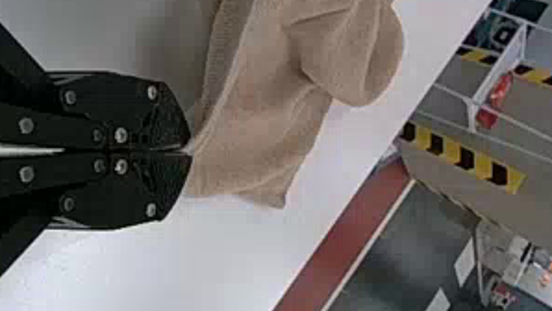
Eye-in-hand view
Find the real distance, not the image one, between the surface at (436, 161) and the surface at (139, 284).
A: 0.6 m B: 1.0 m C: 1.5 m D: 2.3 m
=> D
